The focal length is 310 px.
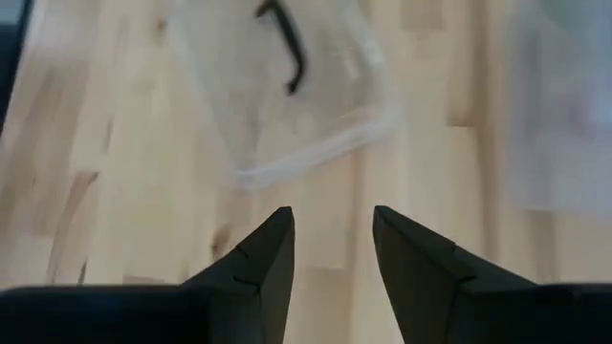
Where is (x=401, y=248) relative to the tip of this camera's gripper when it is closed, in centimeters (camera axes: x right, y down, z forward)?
(1.5, 0.2, -2.9)

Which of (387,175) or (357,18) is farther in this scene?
(357,18)

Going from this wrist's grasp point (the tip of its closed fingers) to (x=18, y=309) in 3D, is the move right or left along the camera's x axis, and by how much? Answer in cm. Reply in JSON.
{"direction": "left", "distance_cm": 4.2}

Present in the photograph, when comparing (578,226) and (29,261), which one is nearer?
(578,226)

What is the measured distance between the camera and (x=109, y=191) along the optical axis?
33.0 cm

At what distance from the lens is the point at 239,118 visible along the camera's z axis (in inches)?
12.72

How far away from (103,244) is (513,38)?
459mm

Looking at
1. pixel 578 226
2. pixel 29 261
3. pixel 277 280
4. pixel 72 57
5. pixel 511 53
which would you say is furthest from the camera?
pixel 72 57

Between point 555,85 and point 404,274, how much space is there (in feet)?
1.003

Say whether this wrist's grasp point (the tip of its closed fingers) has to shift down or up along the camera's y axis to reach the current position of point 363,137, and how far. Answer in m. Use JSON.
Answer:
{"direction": "up", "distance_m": 0.051}

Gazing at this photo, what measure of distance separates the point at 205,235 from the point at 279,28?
23.2 cm

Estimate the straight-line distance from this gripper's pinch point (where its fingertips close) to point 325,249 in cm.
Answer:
18.6

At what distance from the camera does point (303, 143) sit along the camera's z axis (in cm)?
30.8

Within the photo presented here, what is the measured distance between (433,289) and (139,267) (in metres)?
0.321

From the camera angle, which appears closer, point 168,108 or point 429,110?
point 429,110

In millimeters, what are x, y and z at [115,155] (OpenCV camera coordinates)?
(-207, -17, 337)

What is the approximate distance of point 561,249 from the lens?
0.258m

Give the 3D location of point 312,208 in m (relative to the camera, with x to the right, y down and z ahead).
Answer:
(0.008, 0.037, 0.295)

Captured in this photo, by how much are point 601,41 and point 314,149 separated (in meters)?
0.281

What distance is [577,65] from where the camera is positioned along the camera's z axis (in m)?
0.281

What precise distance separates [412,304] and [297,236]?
0.729ft

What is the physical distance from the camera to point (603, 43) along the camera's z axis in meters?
0.281

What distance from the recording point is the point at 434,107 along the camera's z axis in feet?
0.967

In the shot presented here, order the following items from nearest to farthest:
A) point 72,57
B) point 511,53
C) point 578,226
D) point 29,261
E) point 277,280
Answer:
point 277,280
point 578,226
point 511,53
point 29,261
point 72,57

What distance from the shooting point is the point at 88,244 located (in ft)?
1.059

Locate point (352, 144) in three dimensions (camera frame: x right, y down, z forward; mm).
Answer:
(47, -25, 300)

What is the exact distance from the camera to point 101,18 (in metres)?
0.372
